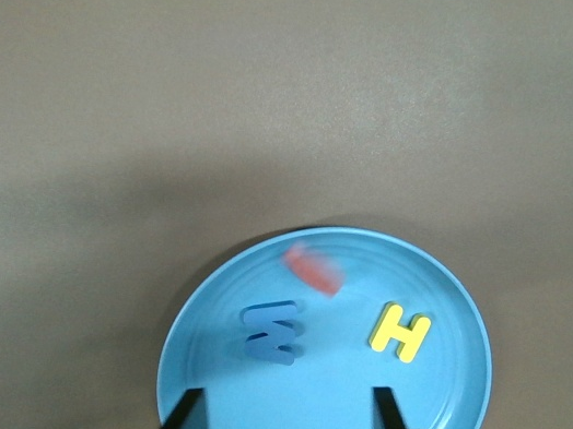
Query: If I widen the canvas only on the side opposite where the yellow letter lies relative to the gripper, do I extend the right or left edge?
Result: Left
Query: If the yellow letter is the target, which direction of camera turn would worsen the aim, left or right?
Result: Left
